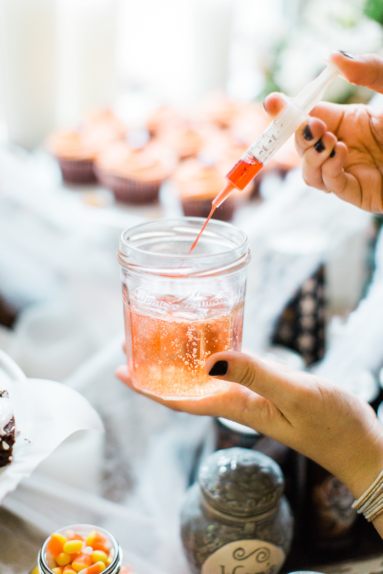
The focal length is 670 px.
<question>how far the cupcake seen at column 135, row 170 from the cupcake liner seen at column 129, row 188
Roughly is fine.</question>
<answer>About 2 cm, straight-line.</answer>
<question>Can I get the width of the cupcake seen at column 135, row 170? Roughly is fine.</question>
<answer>About 8 cm, judging by the image.</answer>
